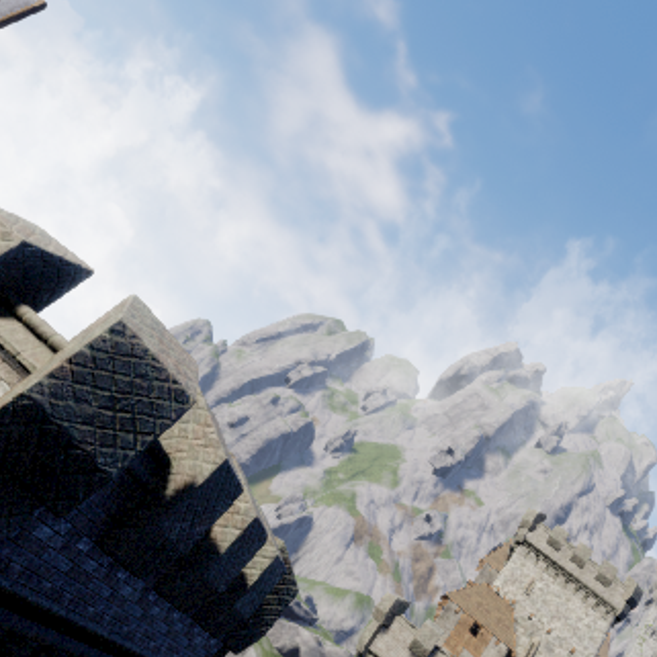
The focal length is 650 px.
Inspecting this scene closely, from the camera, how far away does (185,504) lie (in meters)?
9.79

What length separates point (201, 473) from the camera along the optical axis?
32.5ft

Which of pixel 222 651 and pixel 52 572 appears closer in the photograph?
pixel 52 572

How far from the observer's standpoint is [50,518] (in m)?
8.59

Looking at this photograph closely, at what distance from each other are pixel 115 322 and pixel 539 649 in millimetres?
58445

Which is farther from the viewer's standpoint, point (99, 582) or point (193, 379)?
point (99, 582)

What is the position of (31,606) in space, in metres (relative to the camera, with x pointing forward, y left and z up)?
(9.36, 3.49, -3.33)

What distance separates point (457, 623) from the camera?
55781mm

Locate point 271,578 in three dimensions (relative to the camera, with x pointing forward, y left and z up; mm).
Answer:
(14715, 985, -5058)

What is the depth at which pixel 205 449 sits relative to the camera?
10.1 metres

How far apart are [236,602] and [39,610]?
16.5ft

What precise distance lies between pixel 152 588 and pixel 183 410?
15.8 feet

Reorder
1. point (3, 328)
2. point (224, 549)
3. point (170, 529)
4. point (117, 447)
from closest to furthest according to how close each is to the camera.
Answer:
point (117, 447)
point (3, 328)
point (170, 529)
point (224, 549)

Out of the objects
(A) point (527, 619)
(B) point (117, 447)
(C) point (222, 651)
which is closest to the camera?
(B) point (117, 447)

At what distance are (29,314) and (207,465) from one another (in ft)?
10.1

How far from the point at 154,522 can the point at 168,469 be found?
718mm

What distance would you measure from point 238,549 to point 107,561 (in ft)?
8.77

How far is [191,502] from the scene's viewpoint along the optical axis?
990cm

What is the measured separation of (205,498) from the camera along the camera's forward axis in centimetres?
1017

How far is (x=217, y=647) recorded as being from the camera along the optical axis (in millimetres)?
16261

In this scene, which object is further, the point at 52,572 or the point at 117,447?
the point at 52,572

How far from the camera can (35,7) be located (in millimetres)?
14505

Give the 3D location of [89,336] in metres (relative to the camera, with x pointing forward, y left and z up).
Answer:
(8.08, 2.59, -0.02)
